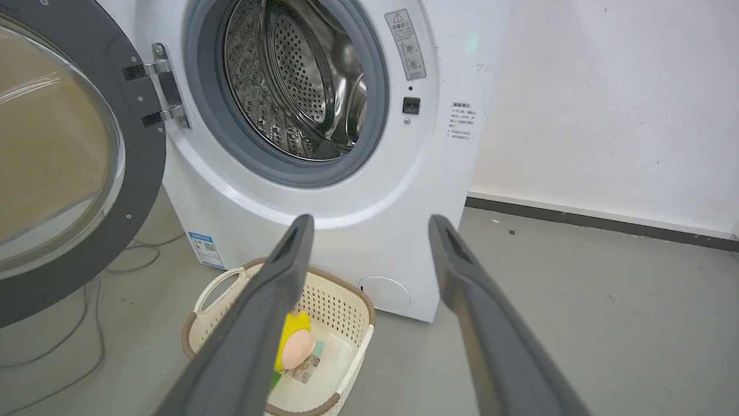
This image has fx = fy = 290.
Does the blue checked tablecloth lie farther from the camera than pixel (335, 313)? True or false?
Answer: blue checked tablecloth not visible
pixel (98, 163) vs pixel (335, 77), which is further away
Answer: pixel (335, 77)
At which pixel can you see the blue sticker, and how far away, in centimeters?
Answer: (203, 248), 70 centimeters
